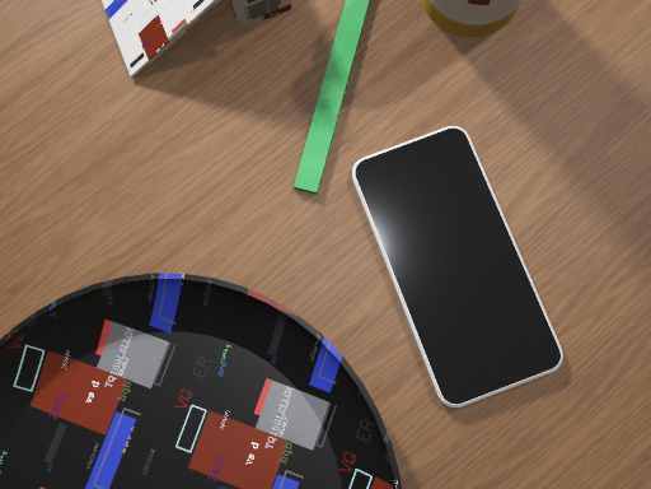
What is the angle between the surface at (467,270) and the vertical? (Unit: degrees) About 90 deg.
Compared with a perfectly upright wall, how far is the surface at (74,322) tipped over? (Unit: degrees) About 58 deg.
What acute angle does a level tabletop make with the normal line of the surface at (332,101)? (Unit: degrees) About 89 deg.
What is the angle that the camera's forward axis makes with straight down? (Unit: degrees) About 11 deg.
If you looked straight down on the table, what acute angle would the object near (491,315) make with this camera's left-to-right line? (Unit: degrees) About 70 deg.
